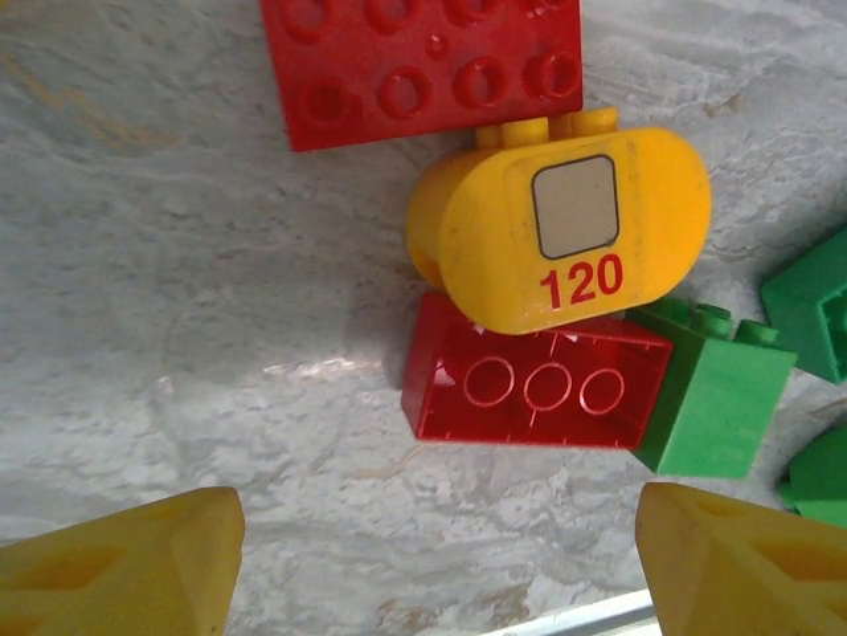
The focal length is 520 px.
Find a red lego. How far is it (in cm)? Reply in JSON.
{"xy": [368, 69], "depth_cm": 9.9}
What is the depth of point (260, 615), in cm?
15.3
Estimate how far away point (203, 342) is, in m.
0.125
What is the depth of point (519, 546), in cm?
17.1
